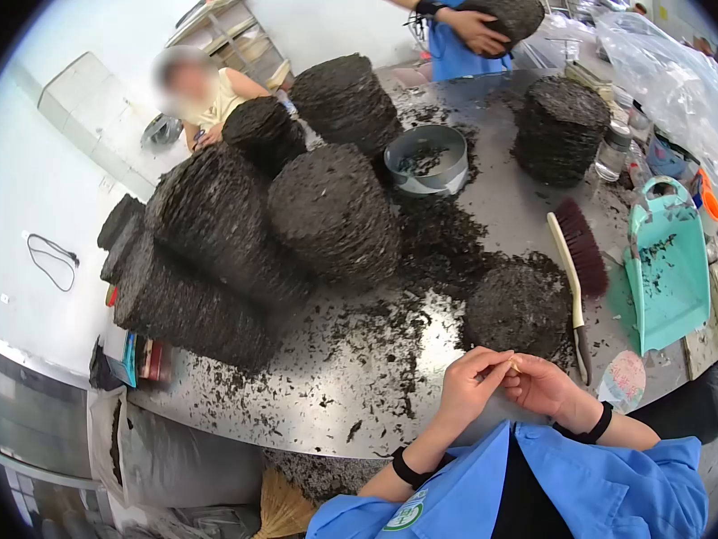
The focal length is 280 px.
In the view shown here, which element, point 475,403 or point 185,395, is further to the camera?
point 185,395

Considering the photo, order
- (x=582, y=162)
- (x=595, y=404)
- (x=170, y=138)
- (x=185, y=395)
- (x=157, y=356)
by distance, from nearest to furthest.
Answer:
(x=595, y=404) < (x=582, y=162) < (x=185, y=395) < (x=157, y=356) < (x=170, y=138)

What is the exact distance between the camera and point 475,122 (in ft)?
2.375

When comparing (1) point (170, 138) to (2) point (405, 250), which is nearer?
(2) point (405, 250)

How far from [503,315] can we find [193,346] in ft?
2.126

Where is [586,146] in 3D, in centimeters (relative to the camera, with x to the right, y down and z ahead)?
(47.0, -26.4, 39.0)

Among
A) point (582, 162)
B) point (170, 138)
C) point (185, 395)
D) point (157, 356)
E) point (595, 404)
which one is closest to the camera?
point (595, 404)

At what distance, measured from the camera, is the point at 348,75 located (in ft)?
1.657

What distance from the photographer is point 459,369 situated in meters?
0.309

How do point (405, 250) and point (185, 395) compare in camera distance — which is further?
point (185, 395)

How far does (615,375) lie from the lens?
31.9 cm

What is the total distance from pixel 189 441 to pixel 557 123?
167.7 centimetres

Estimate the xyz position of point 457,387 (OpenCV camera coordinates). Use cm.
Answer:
(12.1, 14.5, 30.4)

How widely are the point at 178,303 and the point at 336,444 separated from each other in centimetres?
42.2

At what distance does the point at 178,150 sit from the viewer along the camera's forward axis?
149.5cm

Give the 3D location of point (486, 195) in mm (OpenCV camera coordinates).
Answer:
(300, -179, 594)

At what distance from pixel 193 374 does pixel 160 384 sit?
0.261 m

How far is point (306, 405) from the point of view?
546 millimetres

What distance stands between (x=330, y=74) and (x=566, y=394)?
0.767 m

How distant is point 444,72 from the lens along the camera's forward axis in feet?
2.887

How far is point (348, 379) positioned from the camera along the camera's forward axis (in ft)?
1.753

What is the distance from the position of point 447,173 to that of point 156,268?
2.105 ft

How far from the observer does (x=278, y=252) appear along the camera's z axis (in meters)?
0.546
